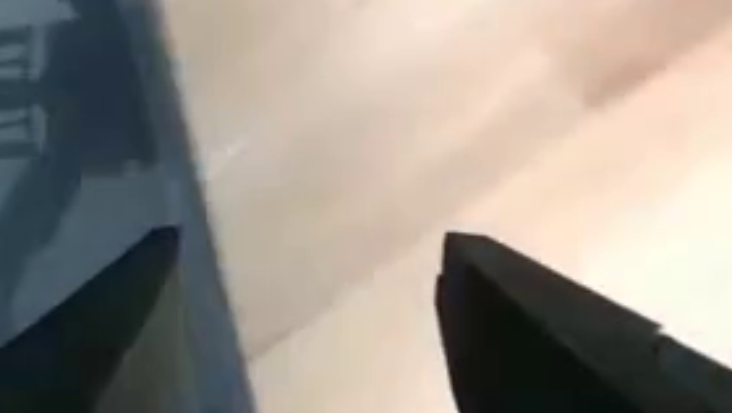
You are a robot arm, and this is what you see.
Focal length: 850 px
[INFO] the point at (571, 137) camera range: 9.5 in.
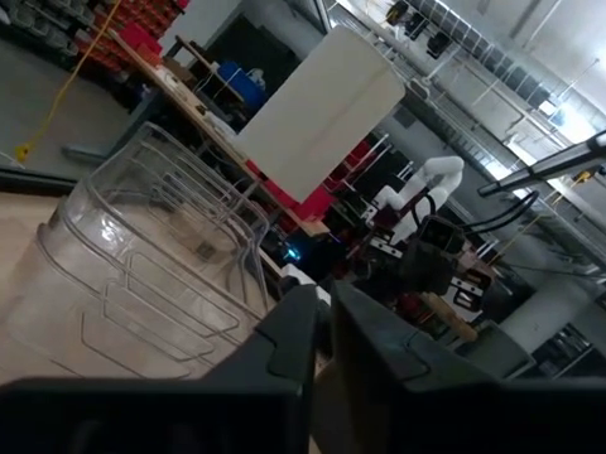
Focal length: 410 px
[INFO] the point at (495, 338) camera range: 107.1 in.
